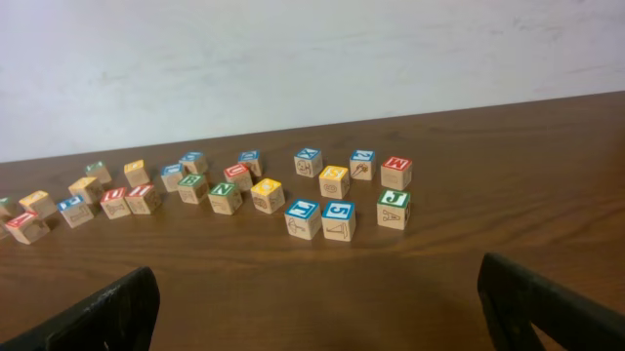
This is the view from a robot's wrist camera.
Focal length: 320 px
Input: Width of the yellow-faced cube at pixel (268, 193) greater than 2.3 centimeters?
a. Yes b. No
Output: a.
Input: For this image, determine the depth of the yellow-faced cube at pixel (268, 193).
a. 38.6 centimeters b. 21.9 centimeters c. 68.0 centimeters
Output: a.
